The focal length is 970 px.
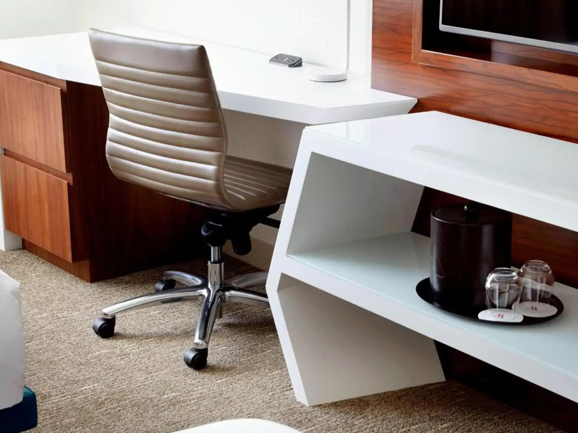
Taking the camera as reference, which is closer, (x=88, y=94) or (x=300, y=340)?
(x=300, y=340)

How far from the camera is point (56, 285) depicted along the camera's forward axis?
314cm

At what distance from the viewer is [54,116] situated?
3.00 m

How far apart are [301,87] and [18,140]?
1129mm

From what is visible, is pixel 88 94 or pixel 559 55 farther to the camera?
pixel 88 94

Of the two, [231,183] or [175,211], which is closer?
[231,183]

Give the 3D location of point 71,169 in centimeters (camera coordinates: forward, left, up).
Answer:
(300, 66, 14)

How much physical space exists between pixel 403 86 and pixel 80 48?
124cm

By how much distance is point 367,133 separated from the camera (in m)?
2.14

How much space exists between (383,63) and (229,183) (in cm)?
51

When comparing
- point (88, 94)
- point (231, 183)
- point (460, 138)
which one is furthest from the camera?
point (88, 94)

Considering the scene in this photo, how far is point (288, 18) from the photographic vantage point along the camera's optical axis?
3.04 metres

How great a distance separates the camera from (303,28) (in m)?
2.99

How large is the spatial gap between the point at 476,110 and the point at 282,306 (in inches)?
25.6

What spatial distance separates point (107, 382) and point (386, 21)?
1.15 meters

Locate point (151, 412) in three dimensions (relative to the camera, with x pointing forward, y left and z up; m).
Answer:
(2.31, 0.32, -0.46)

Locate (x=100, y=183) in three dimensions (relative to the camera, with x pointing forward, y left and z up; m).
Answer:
(3.08, 0.59, 0.10)

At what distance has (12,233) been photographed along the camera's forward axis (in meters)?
3.47

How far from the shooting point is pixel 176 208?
3295 millimetres

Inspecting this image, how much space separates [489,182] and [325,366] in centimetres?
78

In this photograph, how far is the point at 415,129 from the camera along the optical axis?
2190 millimetres

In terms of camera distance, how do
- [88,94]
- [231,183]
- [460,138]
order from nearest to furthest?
[460,138] < [231,183] < [88,94]

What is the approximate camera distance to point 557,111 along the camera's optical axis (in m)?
2.06
